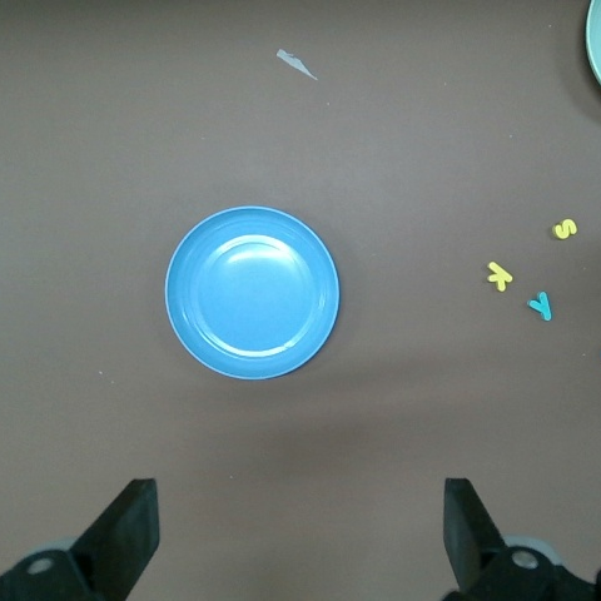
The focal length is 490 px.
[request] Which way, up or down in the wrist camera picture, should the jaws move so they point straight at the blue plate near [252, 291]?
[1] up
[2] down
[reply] 1
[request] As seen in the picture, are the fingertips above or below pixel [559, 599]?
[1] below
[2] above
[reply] 2
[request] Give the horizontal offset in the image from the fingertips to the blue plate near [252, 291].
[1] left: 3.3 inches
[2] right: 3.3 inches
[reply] 1
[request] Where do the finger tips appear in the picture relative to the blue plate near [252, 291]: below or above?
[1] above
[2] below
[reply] 2
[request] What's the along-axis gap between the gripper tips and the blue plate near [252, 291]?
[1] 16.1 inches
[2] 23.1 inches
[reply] 1
